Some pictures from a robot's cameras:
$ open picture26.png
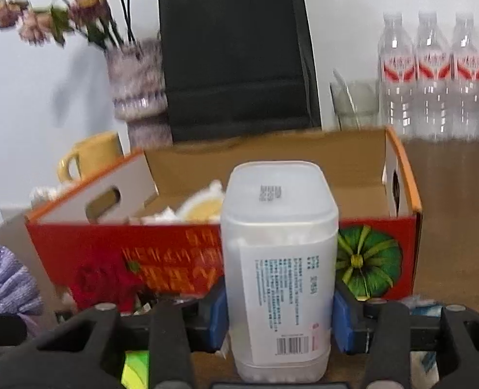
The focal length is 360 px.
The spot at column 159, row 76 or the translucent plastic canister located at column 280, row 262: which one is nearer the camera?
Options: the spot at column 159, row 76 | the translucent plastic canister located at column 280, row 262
the translucent plastic canister located at column 280, row 262
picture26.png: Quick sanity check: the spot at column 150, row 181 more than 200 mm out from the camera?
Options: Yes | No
Yes
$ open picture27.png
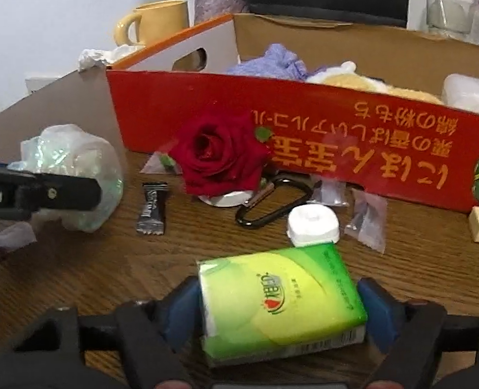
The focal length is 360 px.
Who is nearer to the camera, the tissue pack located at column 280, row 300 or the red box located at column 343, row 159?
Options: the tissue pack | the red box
the tissue pack
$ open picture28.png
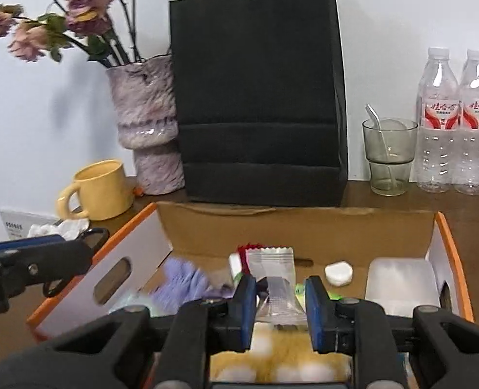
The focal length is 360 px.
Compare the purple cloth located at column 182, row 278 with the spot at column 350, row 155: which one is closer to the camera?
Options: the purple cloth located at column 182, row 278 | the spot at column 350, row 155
the purple cloth located at column 182, row 278
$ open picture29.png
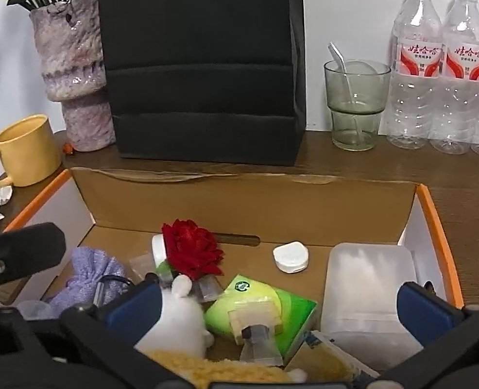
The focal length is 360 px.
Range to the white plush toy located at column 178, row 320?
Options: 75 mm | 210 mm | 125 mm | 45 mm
210 mm
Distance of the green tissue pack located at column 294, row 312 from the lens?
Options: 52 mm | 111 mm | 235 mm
235 mm
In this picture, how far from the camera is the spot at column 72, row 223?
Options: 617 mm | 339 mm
339 mm
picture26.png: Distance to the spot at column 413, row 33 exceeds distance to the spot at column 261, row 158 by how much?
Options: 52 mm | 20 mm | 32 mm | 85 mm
85 mm
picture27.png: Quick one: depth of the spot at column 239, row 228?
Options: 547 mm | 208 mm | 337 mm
208 mm
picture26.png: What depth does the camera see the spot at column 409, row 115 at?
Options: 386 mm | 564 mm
564 mm
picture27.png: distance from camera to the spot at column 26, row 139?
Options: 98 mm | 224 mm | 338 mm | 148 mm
338 mm
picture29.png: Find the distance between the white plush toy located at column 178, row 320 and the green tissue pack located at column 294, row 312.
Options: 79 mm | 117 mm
79 mm
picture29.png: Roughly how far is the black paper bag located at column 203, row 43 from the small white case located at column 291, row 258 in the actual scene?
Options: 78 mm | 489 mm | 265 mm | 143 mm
265 mm
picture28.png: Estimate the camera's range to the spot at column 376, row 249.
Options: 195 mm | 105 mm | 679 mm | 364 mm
364 mm
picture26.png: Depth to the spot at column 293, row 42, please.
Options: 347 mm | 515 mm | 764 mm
515 mm
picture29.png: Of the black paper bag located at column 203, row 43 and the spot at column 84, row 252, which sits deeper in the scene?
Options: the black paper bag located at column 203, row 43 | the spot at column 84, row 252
the black paper bag located at column 203, row 43
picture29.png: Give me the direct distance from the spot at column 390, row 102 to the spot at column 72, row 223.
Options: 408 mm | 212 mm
408 mm
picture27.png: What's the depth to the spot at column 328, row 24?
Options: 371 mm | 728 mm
371 mm
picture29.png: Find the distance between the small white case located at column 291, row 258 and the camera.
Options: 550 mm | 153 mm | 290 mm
290 mm
